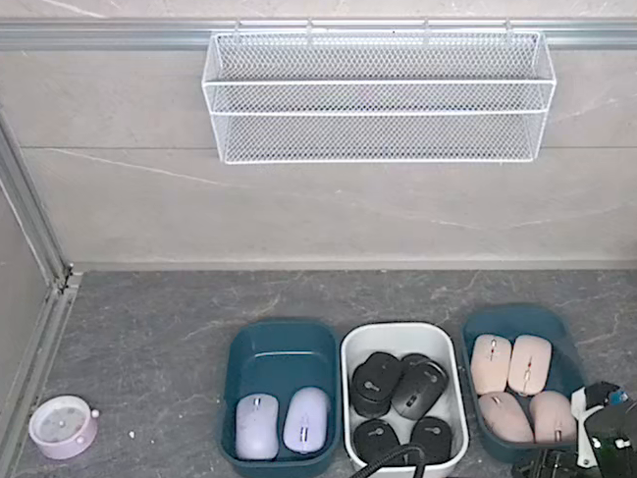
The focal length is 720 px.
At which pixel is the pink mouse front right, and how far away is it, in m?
(500, 411), 1.004 m
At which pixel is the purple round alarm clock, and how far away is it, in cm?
(64, 427), 100.4 cm
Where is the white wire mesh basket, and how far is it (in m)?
(276, 105), 0.902 m
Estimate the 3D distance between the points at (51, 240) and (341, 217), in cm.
49.1
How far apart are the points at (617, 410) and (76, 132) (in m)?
0.865
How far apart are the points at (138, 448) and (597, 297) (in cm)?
76.5
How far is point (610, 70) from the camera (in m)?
0.995
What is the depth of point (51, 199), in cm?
116.6
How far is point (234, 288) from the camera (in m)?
1.206
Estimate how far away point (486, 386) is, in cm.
105.5
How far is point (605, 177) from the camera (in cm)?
112.9
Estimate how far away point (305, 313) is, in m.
1.172
